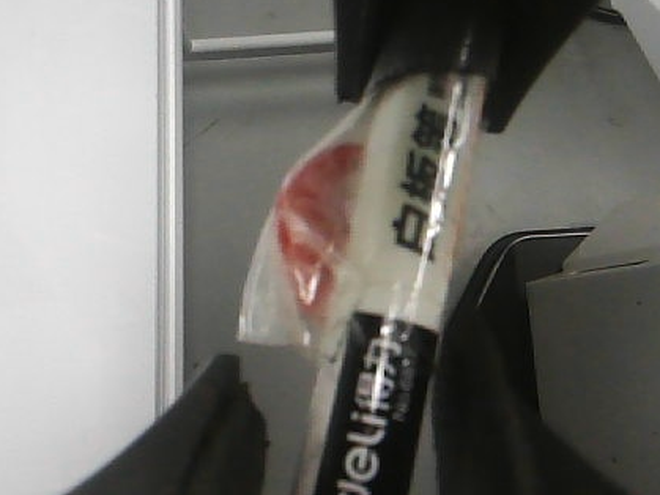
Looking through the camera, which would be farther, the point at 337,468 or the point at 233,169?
the point at 233,169

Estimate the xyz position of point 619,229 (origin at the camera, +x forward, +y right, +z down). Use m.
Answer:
(0.922, 0.348, -0.022)

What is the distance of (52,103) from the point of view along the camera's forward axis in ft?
1.238

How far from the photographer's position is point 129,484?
82mm

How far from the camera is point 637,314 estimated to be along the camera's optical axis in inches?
26.33

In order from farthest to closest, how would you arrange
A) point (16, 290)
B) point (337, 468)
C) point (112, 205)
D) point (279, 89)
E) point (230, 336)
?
point (279, 89), point (230, 336), point (112, 205), point (16, 290), point (337, 468)

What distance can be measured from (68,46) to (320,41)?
31.32 inches

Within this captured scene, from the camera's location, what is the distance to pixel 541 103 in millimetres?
1182

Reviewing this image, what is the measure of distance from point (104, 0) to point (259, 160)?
30.98 inches

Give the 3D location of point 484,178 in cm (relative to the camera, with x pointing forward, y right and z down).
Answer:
(116.9, 23.5, -10.4)

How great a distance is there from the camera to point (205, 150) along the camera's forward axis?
1206 millimetres

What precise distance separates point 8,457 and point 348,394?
280mm

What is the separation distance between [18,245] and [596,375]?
0.569 meters

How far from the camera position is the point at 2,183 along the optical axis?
34.9 centimetres

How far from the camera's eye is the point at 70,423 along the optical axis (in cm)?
36.2

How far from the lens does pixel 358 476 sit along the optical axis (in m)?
0.099

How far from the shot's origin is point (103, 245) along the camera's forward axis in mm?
391

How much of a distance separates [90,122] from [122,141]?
20 mm

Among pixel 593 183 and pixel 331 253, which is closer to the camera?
pixel 331 253

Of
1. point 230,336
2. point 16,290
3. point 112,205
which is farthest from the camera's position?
point 230,336

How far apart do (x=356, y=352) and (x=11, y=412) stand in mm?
280

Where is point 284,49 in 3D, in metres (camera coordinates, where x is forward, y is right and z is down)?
(1.165, -0.069, -0.299)

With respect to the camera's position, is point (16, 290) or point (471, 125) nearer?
point (471, 125)
